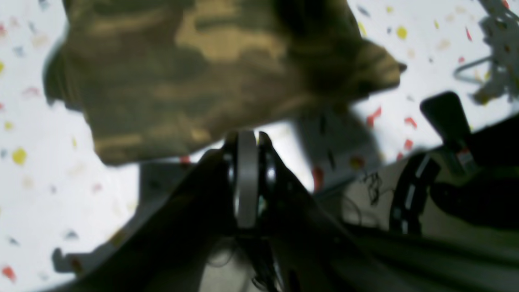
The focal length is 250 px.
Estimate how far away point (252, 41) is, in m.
0.20
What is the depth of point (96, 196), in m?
0.18
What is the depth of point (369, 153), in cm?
19.8
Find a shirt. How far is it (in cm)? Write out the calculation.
Pixel: (205, 69)
Edges: (65, 82), (399, 82)
Size in pixels = 399 − 65 = 334 px
Real size ≈ 25.7 cm
Distance = focal length × real size / size in pixels = 250 × 25.7 / 334 = 19.2 cm
